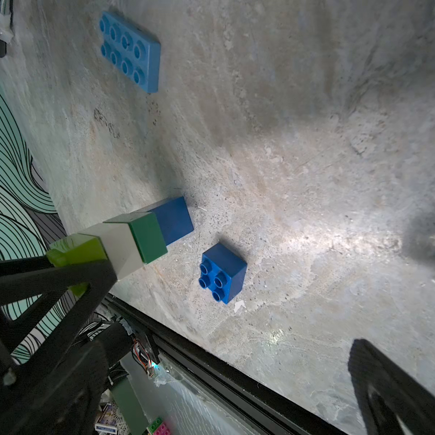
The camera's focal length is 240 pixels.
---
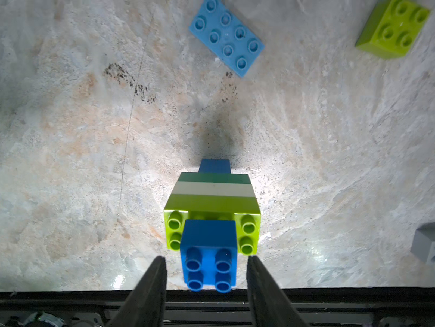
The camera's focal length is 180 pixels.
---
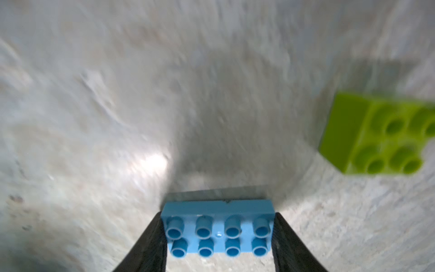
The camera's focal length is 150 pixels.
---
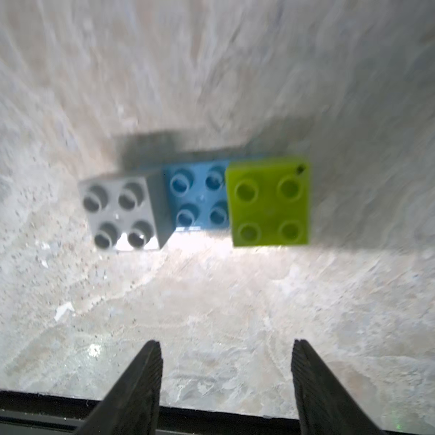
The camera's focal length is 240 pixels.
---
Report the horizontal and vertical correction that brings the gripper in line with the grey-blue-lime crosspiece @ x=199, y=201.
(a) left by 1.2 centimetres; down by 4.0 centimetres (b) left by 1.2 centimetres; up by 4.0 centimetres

b

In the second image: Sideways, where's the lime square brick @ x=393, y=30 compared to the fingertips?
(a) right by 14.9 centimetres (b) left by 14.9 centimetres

a

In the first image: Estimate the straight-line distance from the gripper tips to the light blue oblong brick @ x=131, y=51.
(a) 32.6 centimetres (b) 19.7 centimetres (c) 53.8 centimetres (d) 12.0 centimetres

b

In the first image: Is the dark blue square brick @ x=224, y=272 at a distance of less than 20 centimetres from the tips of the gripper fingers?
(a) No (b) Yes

b

